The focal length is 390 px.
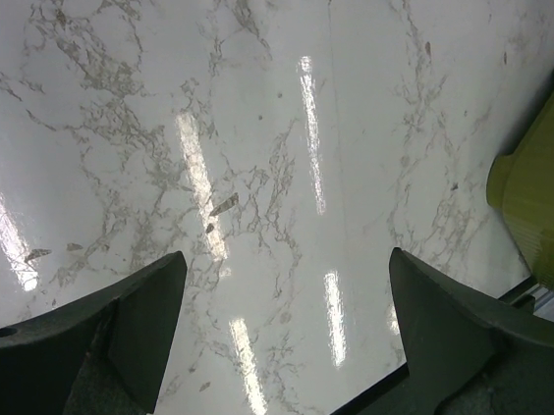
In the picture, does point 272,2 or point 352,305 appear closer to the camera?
point 272,2

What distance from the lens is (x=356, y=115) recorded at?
1.098 ft

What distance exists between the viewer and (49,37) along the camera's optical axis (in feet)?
0.699

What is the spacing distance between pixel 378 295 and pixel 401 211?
100 millimetres

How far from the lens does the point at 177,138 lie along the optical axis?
264 mm

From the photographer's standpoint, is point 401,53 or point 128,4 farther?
point 401,53

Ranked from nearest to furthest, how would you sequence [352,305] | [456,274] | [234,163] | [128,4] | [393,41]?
1. [128,4]
2. [234,163]
3. [393,41]
4. [352,305]
5. [456,274]

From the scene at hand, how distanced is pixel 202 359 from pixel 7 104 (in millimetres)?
236

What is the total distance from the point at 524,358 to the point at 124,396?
0.287ft

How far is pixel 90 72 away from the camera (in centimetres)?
22.7

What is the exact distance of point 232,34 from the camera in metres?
0.261

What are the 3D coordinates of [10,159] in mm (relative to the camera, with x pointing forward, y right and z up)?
(221, -151, 27)

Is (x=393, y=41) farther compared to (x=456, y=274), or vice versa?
(x=456, y=274)

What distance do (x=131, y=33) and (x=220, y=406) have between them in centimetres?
31.8

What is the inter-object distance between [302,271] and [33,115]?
23.9 cm

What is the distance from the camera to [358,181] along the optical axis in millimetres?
360

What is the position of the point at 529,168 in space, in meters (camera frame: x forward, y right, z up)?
(0.426, 0.288, 0.045)

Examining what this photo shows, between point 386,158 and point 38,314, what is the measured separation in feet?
1.013

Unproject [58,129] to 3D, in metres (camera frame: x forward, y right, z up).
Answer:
(0.228, -0.128, 0.045)

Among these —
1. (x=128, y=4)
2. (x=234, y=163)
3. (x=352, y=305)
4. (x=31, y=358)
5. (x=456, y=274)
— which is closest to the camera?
(x=31, y=358)

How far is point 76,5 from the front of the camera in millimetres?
215

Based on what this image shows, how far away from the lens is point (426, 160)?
40.0 cm

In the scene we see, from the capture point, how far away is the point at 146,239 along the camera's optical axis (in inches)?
10.82
